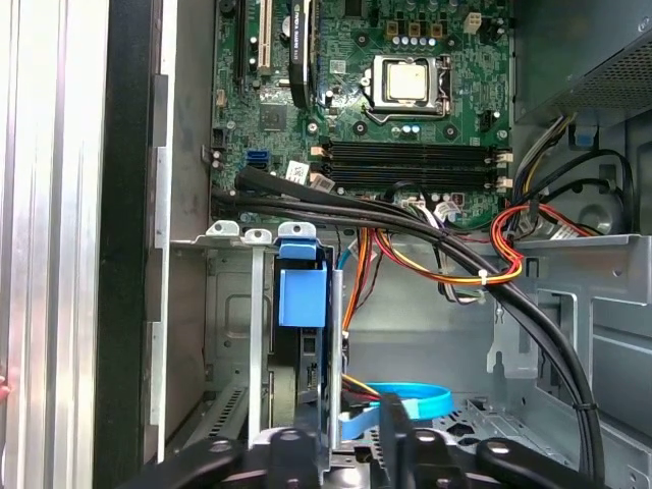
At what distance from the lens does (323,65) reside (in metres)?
0.33

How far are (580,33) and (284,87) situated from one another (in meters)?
0.21

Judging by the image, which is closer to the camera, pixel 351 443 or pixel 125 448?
pixel 125 448

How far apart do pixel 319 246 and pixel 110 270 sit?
0.296 ft

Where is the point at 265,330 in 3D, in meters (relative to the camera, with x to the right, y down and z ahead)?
(-0.029, 0.039, 0.192)

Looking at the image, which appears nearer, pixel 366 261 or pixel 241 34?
pixel 366 261

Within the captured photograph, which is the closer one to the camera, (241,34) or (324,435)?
(324,435)

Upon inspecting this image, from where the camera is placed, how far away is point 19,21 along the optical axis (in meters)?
0.34

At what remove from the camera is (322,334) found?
0.19 m

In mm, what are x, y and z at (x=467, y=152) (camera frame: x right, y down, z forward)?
(115, -79, 327)

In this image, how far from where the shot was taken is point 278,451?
0.338 ft

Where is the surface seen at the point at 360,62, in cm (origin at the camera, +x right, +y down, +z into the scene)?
(2.8, -15.5, 33.2)

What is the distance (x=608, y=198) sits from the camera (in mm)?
344

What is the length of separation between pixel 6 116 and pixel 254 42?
8.72 inches

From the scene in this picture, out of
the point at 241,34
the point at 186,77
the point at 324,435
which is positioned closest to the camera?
the point at 324,435

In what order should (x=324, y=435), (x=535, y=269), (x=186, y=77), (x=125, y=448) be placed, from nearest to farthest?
(x=125, y=448), (x=324, y=435), (x=186, y=77), (x=535, y=269)

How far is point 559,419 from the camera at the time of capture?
0.26 meters

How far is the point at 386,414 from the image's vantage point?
13.5 cm

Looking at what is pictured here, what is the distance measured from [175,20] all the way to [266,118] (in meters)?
0.15

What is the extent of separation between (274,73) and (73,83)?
0.17 m

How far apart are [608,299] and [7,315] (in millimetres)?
440

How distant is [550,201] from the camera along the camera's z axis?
1.125ft

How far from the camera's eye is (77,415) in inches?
13.24
